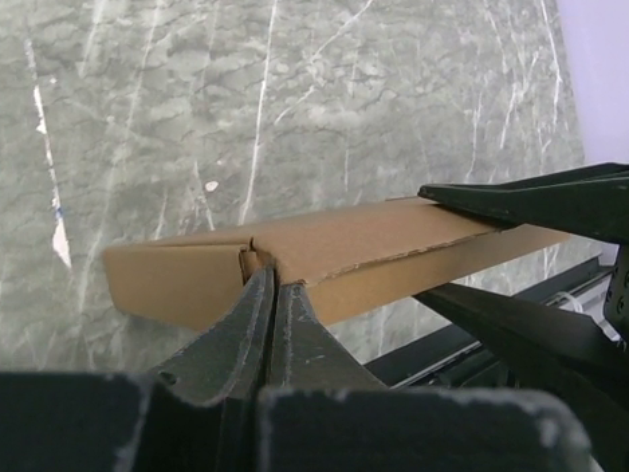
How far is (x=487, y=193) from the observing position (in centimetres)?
18.6

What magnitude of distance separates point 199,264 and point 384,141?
0.820 ft

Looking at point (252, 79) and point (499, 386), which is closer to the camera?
point (252, 79)

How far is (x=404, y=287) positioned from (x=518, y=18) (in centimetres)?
48.4

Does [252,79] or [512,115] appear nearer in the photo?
[252,79]

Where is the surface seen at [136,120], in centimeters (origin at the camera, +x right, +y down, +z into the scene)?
(-9.4, -6.1, 27.3)

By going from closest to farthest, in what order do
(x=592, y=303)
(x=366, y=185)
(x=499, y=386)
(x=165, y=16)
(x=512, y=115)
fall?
(x=165, y=16) < (x=366, y=185) < (x=499, y=386) < (x=512, y=115) < (x=592, y=303)

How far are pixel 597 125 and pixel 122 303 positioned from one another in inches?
24.04

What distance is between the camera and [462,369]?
431 mm

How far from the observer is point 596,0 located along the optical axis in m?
0.63

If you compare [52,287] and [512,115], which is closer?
[52,287]

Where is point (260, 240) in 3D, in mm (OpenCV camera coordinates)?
(-16, 1, 159)

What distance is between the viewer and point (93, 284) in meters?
0.25

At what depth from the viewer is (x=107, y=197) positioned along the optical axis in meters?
0.26

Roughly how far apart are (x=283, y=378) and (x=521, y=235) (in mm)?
170

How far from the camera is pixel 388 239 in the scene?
0.577ft

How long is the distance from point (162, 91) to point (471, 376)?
32.3 cm

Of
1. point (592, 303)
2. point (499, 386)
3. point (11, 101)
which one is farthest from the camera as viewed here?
point (592, 303)

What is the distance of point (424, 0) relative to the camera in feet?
1.47

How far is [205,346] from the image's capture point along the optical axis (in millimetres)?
92

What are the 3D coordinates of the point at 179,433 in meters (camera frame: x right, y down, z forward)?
(-0.011, 0.017, 0.044)

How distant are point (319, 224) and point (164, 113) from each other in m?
0.15

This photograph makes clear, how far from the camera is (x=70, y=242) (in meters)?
0.25
